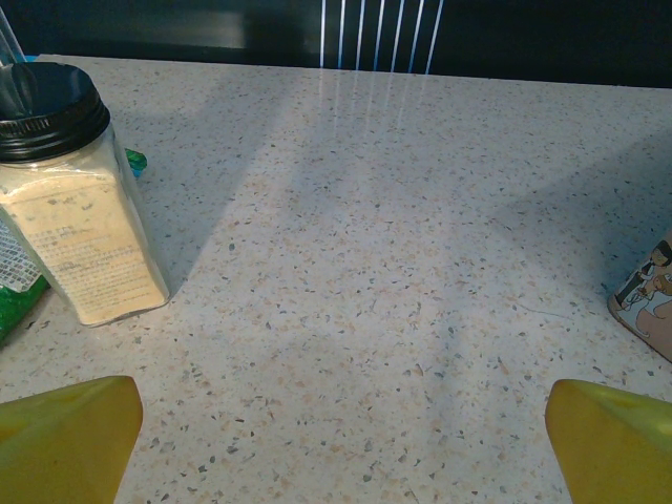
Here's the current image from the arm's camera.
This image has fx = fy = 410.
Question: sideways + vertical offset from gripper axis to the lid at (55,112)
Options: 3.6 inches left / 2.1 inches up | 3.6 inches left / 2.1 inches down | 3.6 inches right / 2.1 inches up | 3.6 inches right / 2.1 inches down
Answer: 3.6 inches left / 2.1 inches up

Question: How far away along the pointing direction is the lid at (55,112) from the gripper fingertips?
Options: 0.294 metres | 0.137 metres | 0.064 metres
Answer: 0.064 metres

